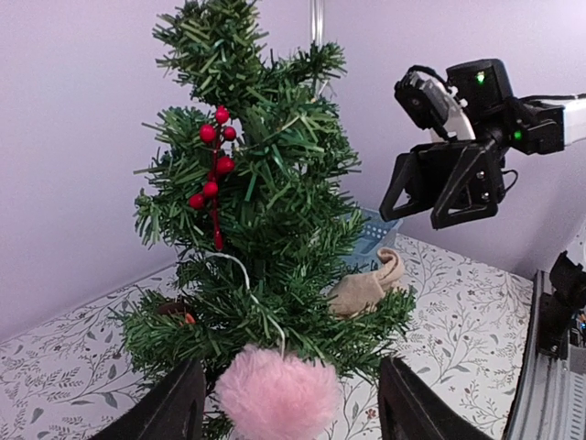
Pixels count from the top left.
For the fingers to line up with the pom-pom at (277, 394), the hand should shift 0.6 centimetres left.
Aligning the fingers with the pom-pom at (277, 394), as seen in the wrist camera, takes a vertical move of 4.0 centimetres down.
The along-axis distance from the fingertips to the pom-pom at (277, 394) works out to 1.7 centimetres.
